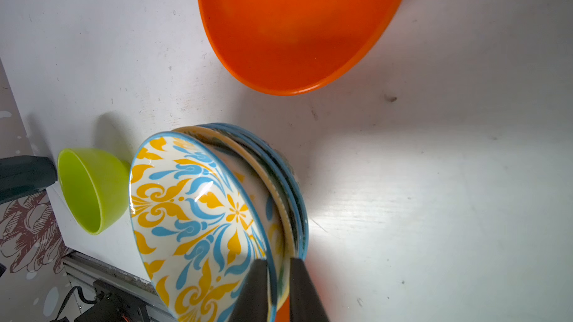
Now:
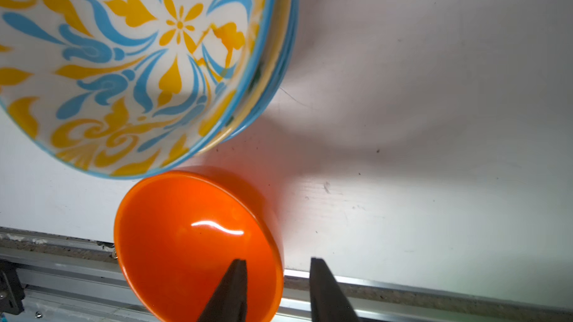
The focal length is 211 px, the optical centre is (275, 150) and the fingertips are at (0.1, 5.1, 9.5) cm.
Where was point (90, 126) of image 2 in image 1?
[192, 293]
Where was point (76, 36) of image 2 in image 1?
[182, 223]
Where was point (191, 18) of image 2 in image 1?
[243, 210]
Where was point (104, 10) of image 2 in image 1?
[195, 202]
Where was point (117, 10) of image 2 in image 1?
[202, 200]
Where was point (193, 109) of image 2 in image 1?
[248, 273]
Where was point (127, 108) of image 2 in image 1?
[210, 269]
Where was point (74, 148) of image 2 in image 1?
[186, 314]
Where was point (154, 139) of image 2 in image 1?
[226, 311]
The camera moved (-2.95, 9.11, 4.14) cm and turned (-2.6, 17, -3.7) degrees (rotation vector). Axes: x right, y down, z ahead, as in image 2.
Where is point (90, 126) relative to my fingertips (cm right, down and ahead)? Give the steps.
Match in image 1: (192, 293)
Lens distortion: small, but non-square pixels can throw off triangulation
Estimated depth ≈ 8.6 cm
Right of the camera = (x − centre x) × depth / focal length = (90 − 275) × 8.6 / 211 = -7.5 cm
Down from the camera = (y − centre y) × depth / focal length = (126 − 150) × 8.6 / 211 = -1.0 cm
From the fingertips = (right, down, depth) − fingertips = (-7.5, -1.0, 8.6) − (0.1, 5.1, 9.5) = (-7.6, -6.1, -0.9) cm
Would the fingertips close on that exact spot? no
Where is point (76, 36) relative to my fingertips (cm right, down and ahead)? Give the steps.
Match in image 1: (182, 223)
Lens distortion: small, but non-square pixels can throw off triangulation
Estimated depth ≈ 9.9 cm
Right of the camera ≈ -9.4 cm
Down from the camera ≈ -5.0 cm
From the fingertips = (right, down, depth) − fingertips = (-9.4, -5.0, 9.9) − (0.1, 5.1, 9.5) = (-9.5, -10.1, 0.4) cm
Would the fingertips close on that exact spot? no
